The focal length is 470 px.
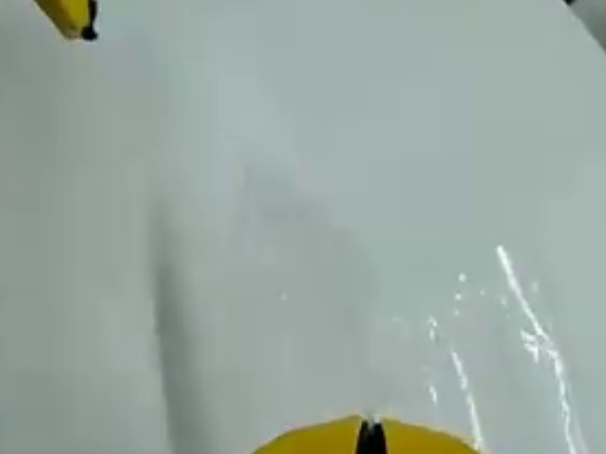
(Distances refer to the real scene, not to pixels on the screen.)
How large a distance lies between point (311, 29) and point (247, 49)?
0.238 feet

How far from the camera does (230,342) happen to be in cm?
18.5

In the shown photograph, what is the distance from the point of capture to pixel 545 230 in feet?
1.117

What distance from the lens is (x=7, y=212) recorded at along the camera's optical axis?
165 millimetres

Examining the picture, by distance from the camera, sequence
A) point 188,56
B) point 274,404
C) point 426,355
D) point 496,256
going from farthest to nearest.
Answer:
point 496,256 > point 188,56 > point 426,355 > point 274,404

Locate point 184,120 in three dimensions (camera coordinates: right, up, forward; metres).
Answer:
(-0.063, 0.054, 0.233)

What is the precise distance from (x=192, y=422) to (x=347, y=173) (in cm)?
16.4

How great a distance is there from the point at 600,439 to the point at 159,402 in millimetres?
275

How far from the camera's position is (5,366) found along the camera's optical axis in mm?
137

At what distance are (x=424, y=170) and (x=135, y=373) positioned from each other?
0.223 metres

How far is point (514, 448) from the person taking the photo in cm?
21.4

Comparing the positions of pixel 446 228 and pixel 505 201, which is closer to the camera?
pixel 446 228

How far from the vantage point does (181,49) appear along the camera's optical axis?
0.258 meters

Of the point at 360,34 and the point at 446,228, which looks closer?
the point at 446,228

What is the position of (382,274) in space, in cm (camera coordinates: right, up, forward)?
(4.1, -2.5, 23.9)

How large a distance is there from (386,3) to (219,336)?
15.02 inches

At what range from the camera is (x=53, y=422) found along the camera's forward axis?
136mm

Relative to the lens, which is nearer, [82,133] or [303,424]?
[303,424]

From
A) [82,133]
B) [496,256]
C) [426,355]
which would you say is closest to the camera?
[82,133]

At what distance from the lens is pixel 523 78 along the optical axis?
0.504 meters

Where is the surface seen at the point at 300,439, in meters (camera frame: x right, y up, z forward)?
(-0.002, -0.048, 0.097)

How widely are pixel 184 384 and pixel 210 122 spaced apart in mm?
136

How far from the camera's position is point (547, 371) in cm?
25.6
